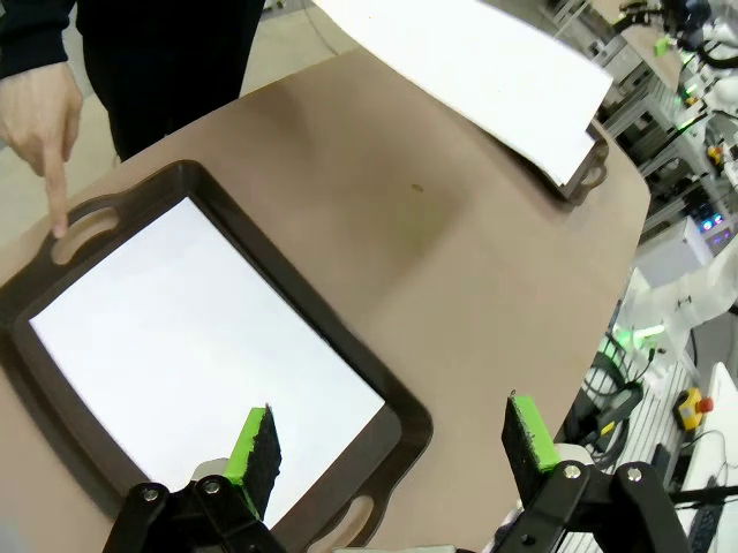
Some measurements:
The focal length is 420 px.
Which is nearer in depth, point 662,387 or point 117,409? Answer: Point 117,409 is closer to the camera.
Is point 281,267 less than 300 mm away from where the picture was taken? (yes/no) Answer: No.
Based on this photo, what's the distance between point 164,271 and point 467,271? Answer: ~355 mm
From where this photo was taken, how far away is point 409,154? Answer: That's 556 mm.
